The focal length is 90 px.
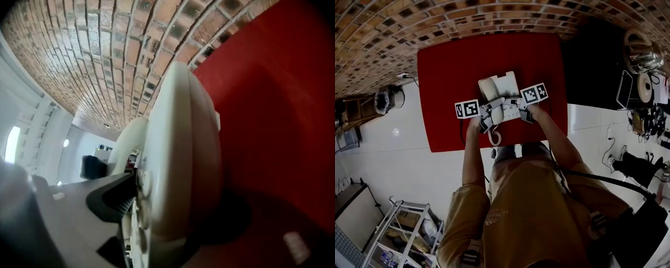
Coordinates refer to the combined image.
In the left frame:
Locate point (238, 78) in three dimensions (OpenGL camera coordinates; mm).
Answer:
(150, 116, -137)

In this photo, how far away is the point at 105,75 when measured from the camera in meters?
0.424

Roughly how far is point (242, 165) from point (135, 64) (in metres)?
0.527

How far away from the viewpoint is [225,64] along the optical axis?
0.560ft

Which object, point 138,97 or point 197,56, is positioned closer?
point 197,56

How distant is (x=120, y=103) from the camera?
76.1 centimetres

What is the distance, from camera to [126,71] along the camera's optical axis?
0.394 meters

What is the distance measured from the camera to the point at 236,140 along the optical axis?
0.135m

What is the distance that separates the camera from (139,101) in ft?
2.235

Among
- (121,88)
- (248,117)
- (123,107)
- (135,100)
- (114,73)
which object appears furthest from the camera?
(123,107)

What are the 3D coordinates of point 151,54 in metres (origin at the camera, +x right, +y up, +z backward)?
(-0.069, 0.329, -0.290)

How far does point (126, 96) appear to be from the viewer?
635mm

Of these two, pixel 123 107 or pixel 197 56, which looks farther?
pixel 123 107

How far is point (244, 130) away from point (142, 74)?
1.623 feet

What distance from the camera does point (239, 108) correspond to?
13.5 centimetres

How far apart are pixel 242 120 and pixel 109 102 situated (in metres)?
1.025

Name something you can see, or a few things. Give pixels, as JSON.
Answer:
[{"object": "telephone", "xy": [180, 159]}]

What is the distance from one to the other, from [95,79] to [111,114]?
68.7cm
